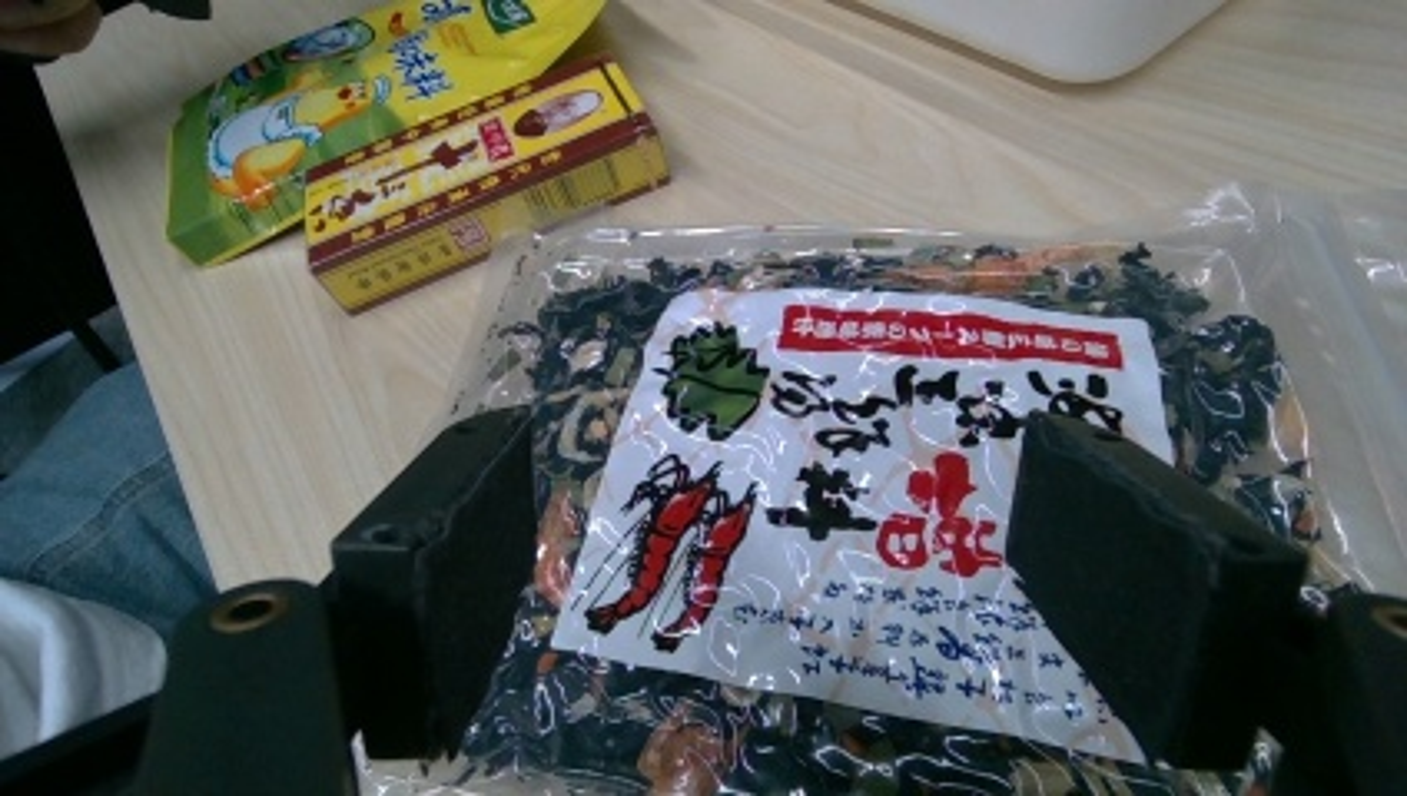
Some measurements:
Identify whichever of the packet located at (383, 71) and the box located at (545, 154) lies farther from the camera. packet
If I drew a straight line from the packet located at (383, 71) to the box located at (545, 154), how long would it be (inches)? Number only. 4.4
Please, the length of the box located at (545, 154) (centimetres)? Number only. 11.7
